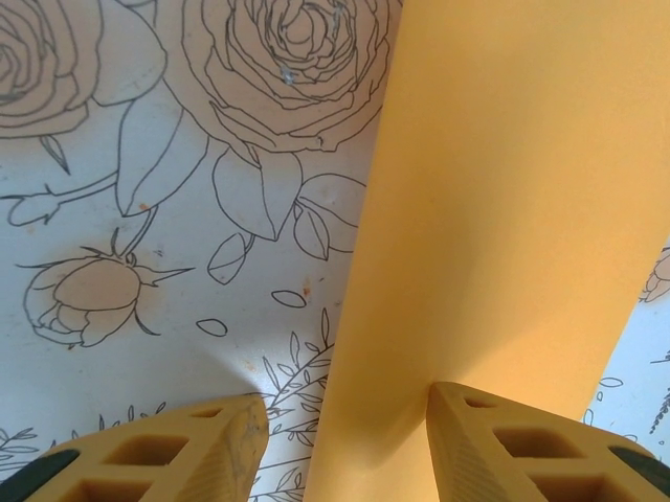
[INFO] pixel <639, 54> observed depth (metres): 0.080
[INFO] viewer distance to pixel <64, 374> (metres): 0.075
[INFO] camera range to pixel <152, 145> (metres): 0.064
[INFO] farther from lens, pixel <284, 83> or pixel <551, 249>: pixel <551, 249>
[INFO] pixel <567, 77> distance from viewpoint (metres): 0.077
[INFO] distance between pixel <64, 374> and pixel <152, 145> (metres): 0.046
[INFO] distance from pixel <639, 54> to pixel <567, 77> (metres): 0.017
